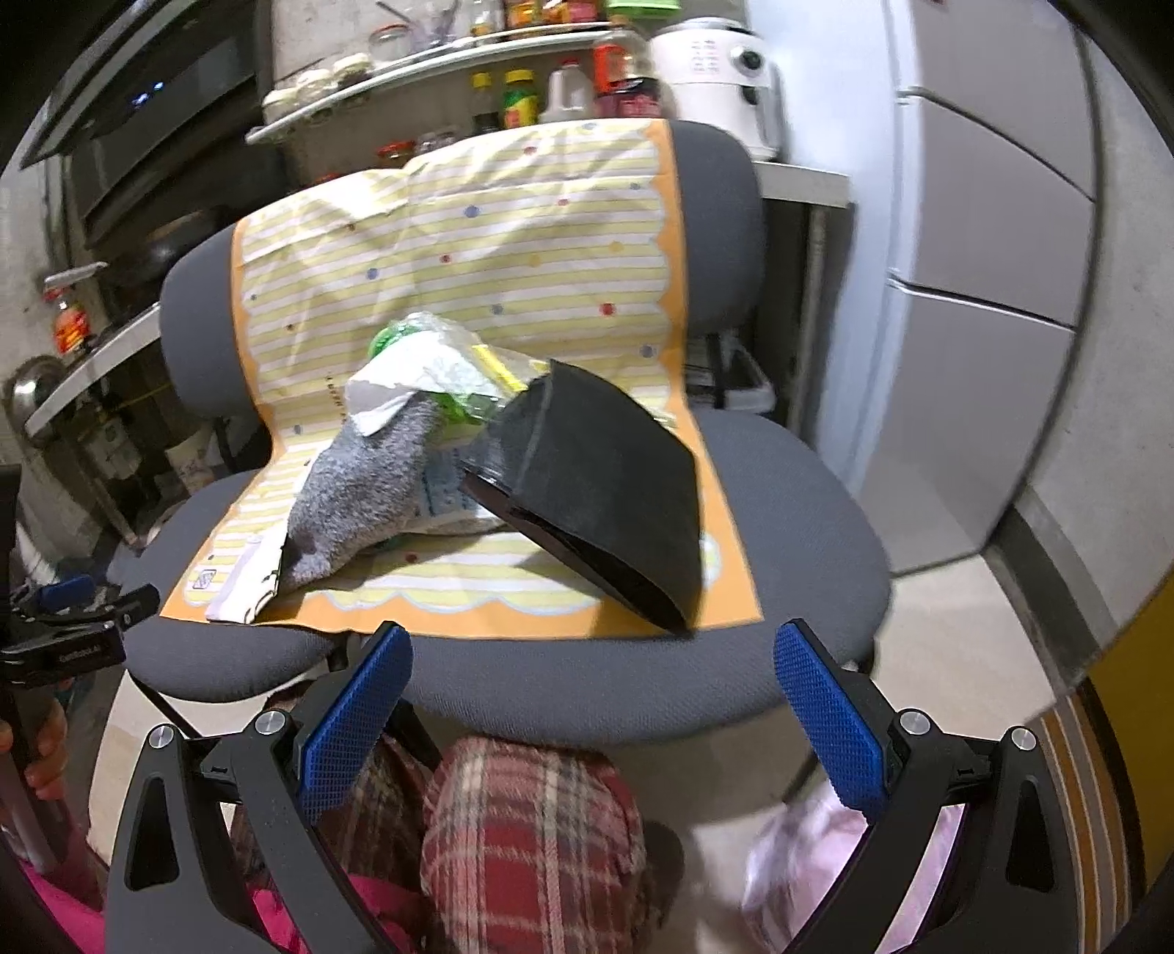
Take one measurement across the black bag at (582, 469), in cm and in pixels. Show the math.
Actual span ≈ 16.7 cm
Edge pixels: (500, 411), (700, 553)
Span in the image = √((700 - 500)² + (553 - 411)²) = 245 px
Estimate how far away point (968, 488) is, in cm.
64.8
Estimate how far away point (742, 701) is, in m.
0.251
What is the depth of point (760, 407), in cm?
72.5
